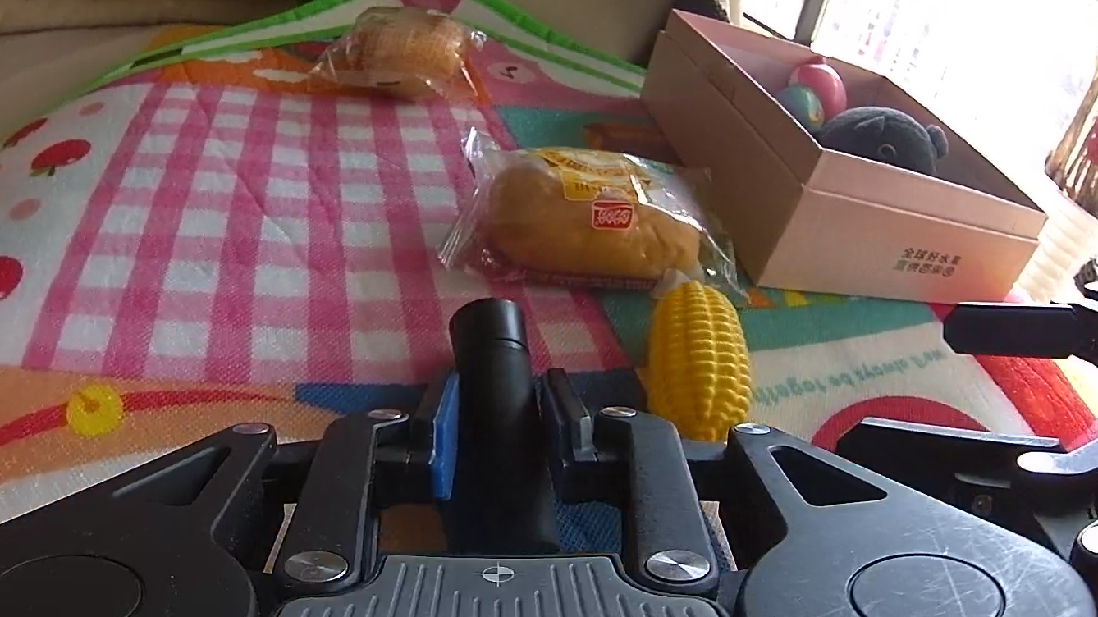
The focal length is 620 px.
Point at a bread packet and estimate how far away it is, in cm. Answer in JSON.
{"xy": [555, 214], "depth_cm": 20.8}
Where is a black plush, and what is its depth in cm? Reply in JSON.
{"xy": [879, 133], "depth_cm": 28.1}
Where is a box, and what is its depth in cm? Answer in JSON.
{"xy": [815, 218], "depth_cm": 22.8}
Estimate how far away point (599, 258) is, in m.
0.212
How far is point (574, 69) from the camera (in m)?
0.426
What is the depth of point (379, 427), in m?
0.099
